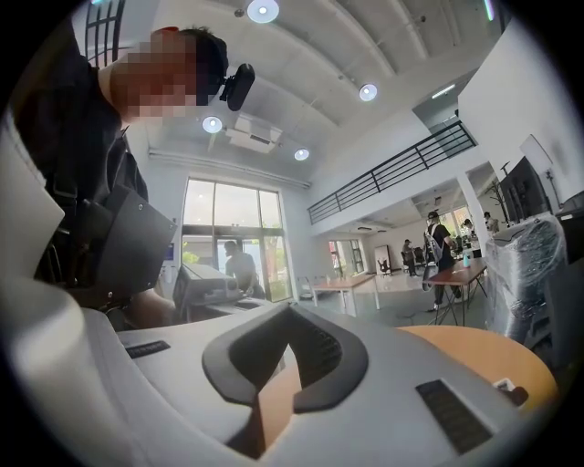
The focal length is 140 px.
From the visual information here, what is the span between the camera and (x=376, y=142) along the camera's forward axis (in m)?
4.317

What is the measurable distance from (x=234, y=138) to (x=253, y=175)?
1815mm

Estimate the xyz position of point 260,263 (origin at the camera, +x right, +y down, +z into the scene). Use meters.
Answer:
(-1.303, 1.297, 5.342)

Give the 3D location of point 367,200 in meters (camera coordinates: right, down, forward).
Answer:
(2.772, -1.144, 4.722)

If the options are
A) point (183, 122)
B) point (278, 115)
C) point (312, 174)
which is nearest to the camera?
point (183, 122)

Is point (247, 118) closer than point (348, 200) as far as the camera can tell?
Yes

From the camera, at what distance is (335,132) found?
5608 mm

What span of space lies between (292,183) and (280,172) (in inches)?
33.63

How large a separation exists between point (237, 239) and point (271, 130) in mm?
4262

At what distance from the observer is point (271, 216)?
20.631ft

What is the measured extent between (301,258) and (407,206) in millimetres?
4890

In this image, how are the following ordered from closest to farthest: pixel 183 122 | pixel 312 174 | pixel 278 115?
pixel 183 122 → pixel 278 115 → pixel 312 174

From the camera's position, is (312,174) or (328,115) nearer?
(328,115)

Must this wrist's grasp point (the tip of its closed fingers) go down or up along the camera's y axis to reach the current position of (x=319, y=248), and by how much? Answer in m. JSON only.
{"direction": "down", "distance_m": 0.858}

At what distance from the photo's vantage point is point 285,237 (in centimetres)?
616.8

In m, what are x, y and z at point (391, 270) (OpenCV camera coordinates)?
(5.728, 2.327, 6.905)

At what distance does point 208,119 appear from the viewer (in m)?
2.971

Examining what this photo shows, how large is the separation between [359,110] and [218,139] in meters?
5.895

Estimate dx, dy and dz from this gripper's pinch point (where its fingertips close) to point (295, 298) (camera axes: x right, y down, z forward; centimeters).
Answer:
(9.5, 281.0, 533.3)

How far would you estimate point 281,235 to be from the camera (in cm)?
628.1

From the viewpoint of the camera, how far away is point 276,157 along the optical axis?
20.560ft

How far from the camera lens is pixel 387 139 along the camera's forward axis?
3.964 m

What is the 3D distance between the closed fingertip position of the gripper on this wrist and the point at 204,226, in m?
5.364

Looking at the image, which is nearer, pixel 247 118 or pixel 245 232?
pixel 247 118

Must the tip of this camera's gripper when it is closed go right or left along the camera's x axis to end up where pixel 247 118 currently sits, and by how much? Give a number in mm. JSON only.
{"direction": "left", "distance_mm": 1480}

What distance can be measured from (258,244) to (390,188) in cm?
535.5

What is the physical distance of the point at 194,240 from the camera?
13.598 feet
